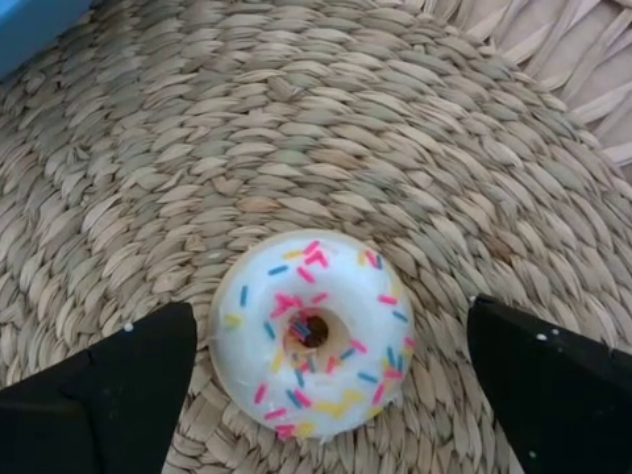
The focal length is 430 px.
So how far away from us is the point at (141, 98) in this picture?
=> Approximately 124 millimeters.
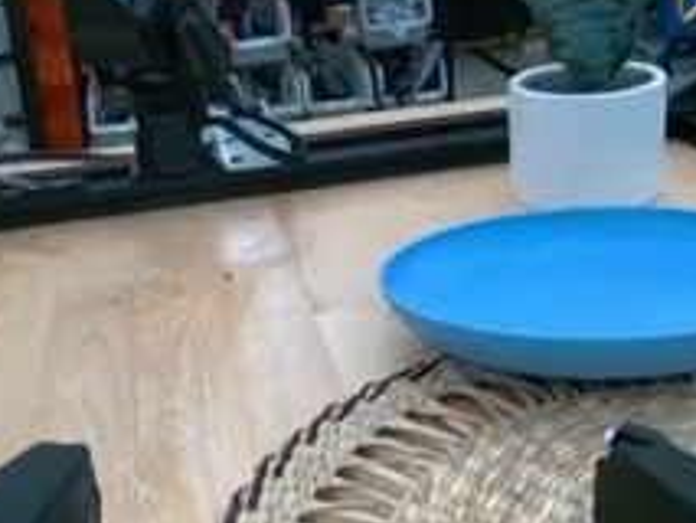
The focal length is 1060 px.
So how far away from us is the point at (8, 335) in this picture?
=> Approximately 561 millimeters.
